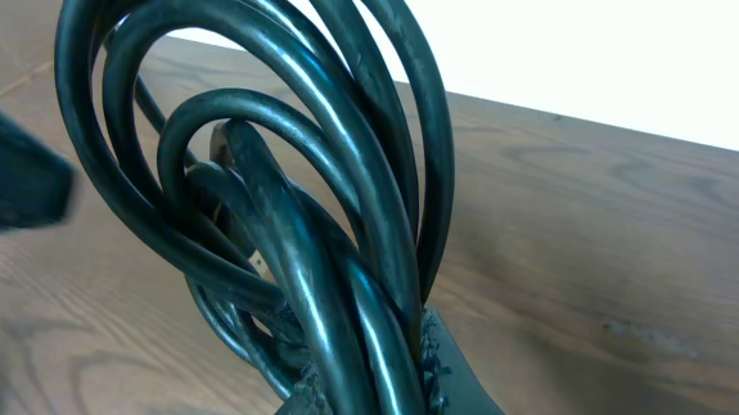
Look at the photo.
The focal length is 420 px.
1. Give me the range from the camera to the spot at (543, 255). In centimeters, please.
46.6 cm.
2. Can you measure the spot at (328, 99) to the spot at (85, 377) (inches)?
19.9 in.
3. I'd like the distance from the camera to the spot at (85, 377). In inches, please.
17.1 in.
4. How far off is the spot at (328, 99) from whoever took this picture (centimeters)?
6.7 cm.
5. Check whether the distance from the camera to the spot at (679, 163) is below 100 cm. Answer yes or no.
Yes.
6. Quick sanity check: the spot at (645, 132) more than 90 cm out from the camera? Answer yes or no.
No.
